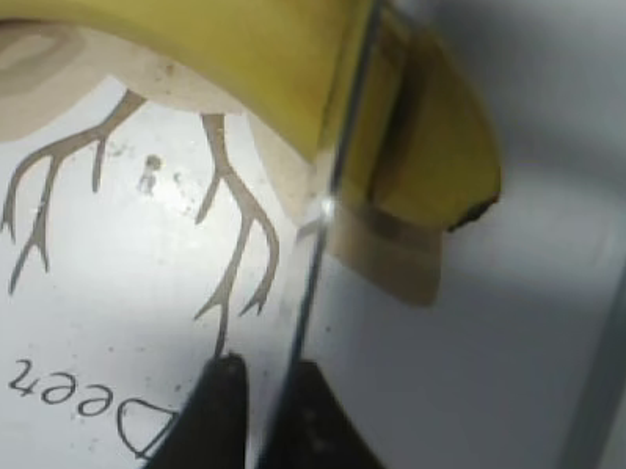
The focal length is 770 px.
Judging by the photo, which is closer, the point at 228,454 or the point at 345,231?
the point at 228,454

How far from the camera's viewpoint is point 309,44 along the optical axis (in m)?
0.142

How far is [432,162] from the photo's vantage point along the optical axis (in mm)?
152

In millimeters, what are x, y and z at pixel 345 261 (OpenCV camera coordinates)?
(7, 6, 176)

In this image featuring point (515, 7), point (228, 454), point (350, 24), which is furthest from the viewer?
point (515, 7)

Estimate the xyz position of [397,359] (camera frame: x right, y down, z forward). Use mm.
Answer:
(19, 28, 178)

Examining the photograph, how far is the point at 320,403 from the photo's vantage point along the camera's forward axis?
102 mm

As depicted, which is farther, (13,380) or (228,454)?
(13,380)

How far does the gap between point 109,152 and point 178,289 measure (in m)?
0.036

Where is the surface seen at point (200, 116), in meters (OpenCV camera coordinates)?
(-0.026, -0.027, 0.174)

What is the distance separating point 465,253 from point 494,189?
2.3cm

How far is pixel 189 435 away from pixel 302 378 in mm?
23

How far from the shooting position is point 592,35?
170mm

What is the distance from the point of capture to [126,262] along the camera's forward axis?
0.588 ft

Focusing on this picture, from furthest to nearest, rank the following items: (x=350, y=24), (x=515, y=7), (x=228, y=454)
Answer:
(x=515, y=7) > (x=350, y=24) > (x=228, y=454)

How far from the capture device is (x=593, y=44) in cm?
17.0

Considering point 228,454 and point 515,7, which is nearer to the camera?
point 228,454

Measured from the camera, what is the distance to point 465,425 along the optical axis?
0.587 feet

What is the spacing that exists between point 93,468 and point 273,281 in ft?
0.210

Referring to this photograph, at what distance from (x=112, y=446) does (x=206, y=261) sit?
51 mm

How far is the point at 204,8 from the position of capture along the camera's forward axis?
0.142 m

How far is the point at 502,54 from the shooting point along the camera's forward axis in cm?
17.1

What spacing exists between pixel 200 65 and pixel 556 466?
0.118 meters
